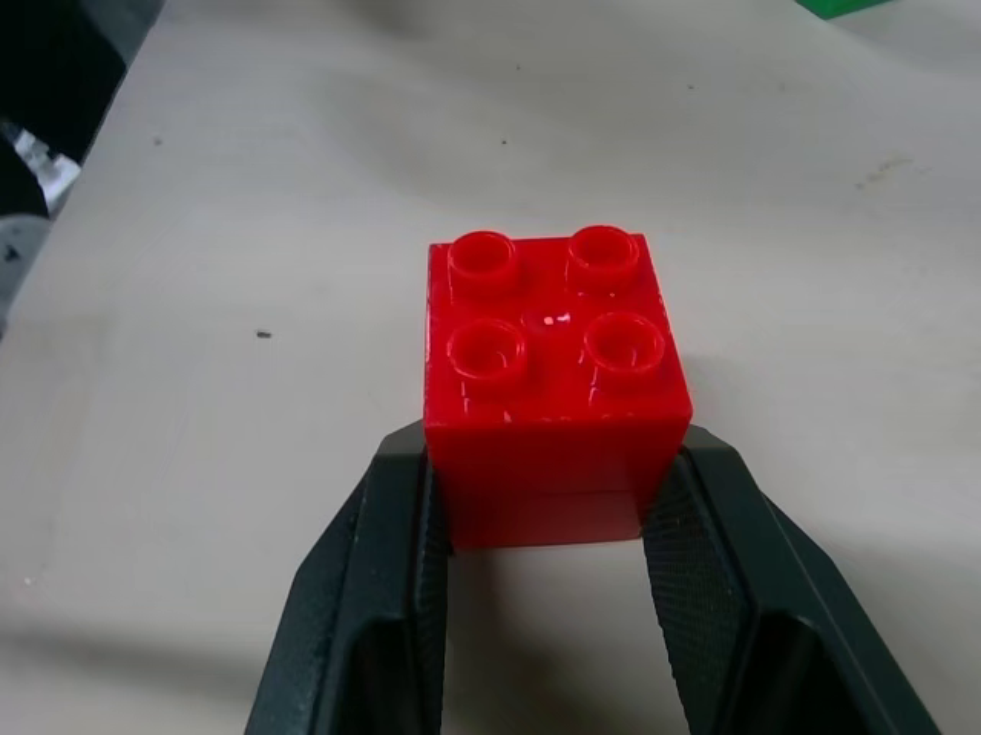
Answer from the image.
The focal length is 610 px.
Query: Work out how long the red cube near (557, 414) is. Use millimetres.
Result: 45 mm
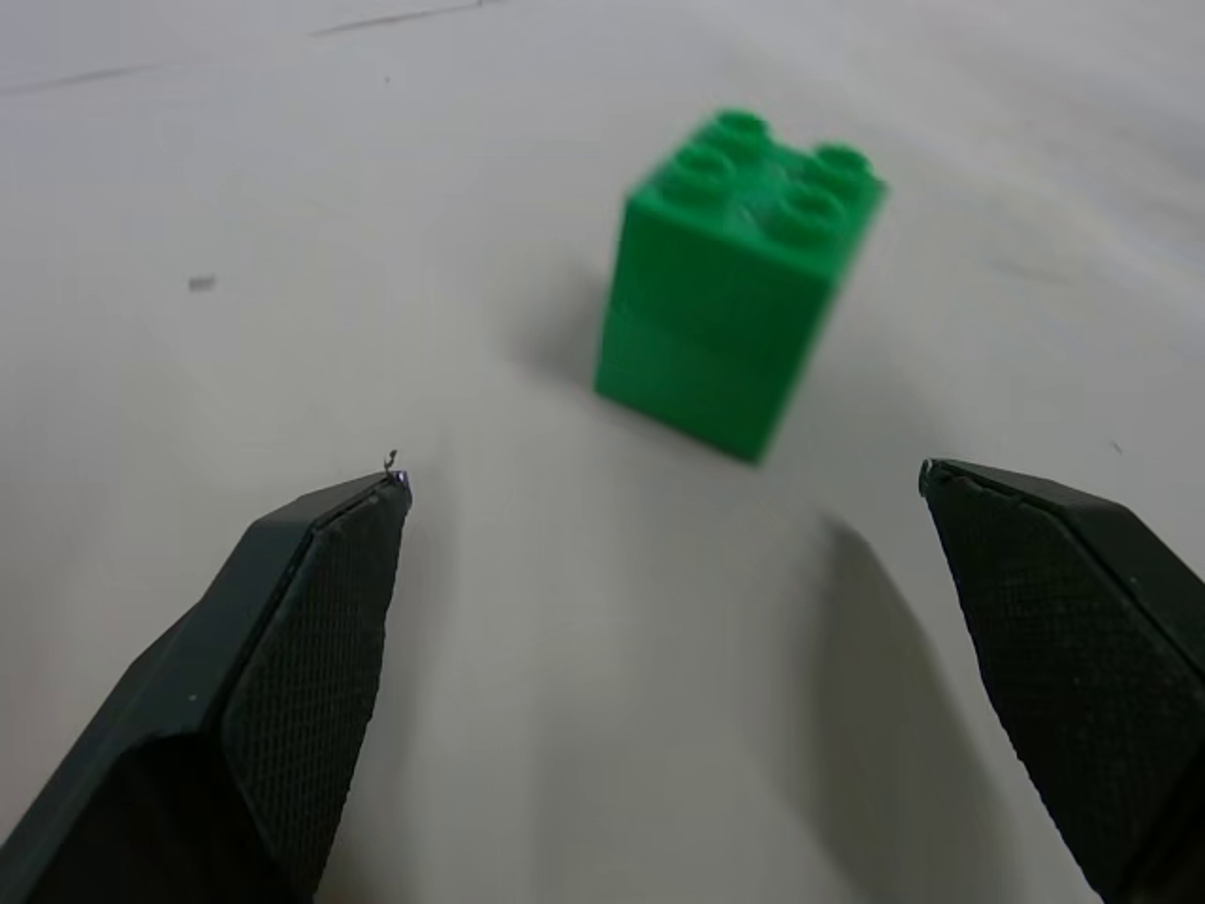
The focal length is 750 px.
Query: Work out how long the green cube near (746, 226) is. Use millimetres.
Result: 50 mm
